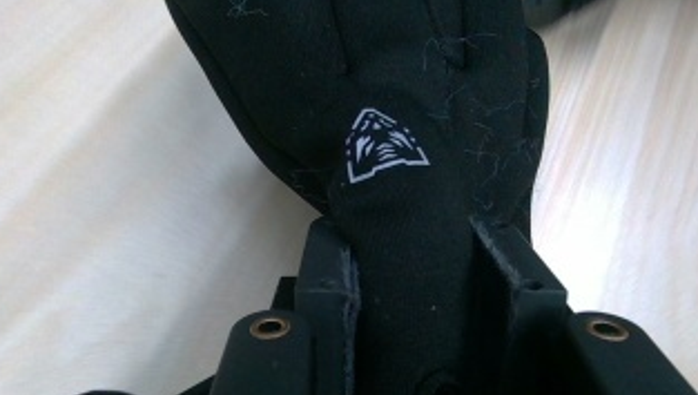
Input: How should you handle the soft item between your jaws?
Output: Grip the fabric firmly enough that it doesn't slip, and lift it slowly so it doesn't snag.
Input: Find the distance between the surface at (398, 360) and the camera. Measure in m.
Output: 0.08 m
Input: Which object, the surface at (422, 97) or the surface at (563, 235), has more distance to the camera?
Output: the surface at (563, 235)
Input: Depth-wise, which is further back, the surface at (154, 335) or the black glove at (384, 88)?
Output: the surface at (154, 335)
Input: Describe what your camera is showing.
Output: A black fabric glove with a pale triangular logo and bits of lint on it lies between black gripper jaws, above a light surface with a wood-like grain.
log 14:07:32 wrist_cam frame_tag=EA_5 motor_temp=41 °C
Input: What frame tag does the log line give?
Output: EA_5
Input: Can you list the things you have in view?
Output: I can see a black glove with a pale logo, a pale wood-grain surface, and the black jaws of my gripper.
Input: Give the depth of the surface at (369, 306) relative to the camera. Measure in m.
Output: 0.08 m
